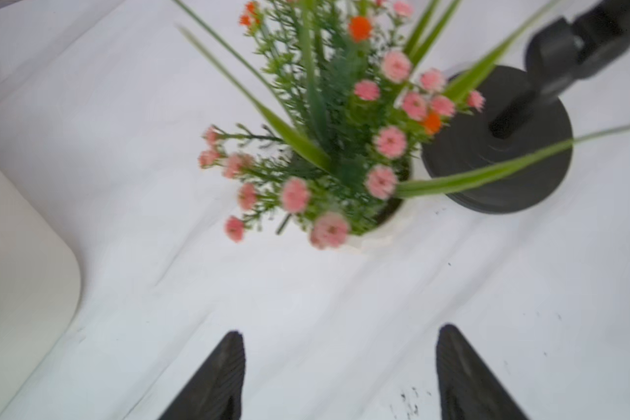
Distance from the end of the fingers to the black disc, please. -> 0.195 meters
